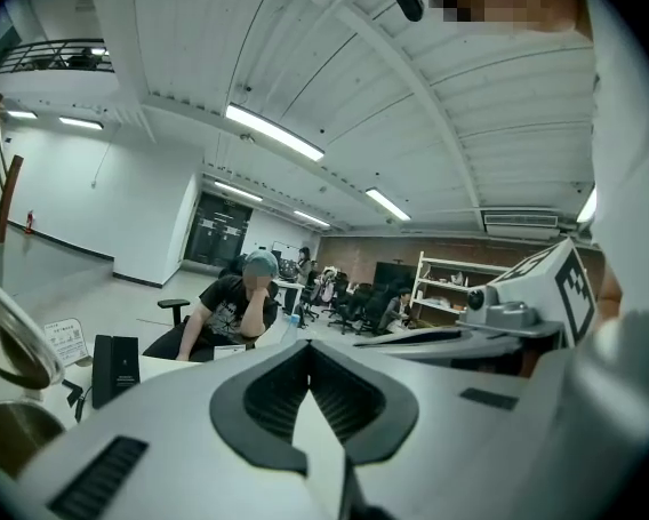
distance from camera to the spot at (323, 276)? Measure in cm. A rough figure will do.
378cm
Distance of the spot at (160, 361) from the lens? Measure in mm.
347mm
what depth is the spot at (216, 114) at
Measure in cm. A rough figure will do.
169cm
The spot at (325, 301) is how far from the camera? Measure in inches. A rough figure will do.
148in
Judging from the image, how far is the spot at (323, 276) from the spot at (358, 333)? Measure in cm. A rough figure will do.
145cm
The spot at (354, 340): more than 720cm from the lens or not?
no
